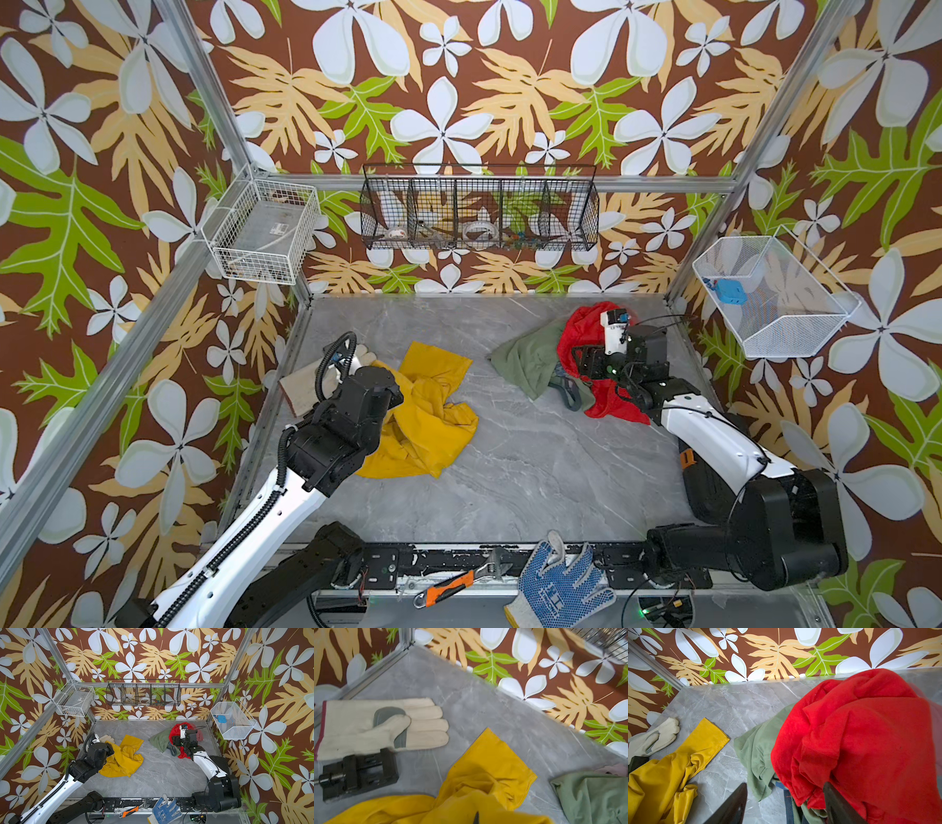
Query: Depth ordering question: the black screw clamp at column 356, row 774 in front of the cream work glove at column 381, row 726 relative to the camera?
Result: Yes
Query: Now determine: point column 426, row 706 or point column 386, row 761, which is farther from the camera? Tell me briefly.
Result: Point column 426, row 706, I'd say.
Query: How much distance separates the camera from point column 460, row 746? Tell me briefly.
Result: Roughly 42.1 centimetres from the viewpoint.
Query: Taking depth into account, what's the distance between the cream work glove at column 381, row 726 and the black screw clamp at column 356, row 774? Answer in a sentence.
Result: The distance is about 10.5 centimetres.
Query: Point column 608, row 750 vs point column 419, row 774: is the first one farther from the camera?
Result: Yes
Query: From the camera, how far is point column 618, row 804? Tell me briefly.
Result: Approximately 34.1 centimetres.
